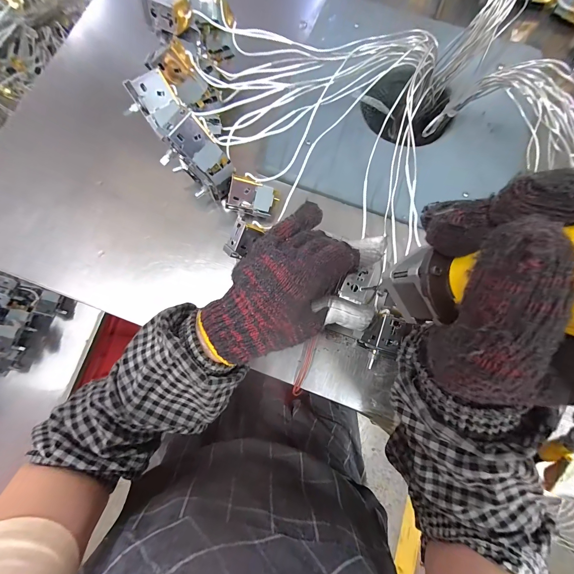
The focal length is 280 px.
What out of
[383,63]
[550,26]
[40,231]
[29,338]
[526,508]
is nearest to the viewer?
[526,508]

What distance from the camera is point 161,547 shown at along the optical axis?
0.644 ft

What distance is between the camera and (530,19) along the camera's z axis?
0.445 metres

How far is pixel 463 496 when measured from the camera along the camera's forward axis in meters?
0.212

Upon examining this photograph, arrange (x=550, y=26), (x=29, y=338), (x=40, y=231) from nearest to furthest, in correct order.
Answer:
(x=40, y=231) → (x=550, y=26) → (x=29, y=338)

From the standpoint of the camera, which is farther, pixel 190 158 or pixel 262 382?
pixel 262 382

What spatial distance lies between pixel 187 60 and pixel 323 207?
0.209m

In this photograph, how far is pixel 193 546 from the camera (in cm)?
19.5

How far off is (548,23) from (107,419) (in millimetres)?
785

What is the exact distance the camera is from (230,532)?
8.51 inches

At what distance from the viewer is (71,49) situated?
15.19 inches

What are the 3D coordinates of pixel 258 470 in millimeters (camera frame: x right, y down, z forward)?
(-31, 201, 305)

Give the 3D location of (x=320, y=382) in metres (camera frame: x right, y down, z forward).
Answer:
(0.038, 0.107, 0.313)

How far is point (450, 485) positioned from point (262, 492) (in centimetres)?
16.5

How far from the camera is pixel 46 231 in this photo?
1.130ft

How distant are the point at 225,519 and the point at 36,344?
2.016 ft

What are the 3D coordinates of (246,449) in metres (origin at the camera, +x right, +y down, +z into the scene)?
(-0.051, 0.204, 0.350)

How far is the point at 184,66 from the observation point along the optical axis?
0.285 meters

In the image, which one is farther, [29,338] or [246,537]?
[29,338]

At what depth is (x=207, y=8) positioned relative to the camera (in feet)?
1.006

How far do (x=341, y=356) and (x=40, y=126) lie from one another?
46.4 centimetres

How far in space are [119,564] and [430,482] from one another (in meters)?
0.235
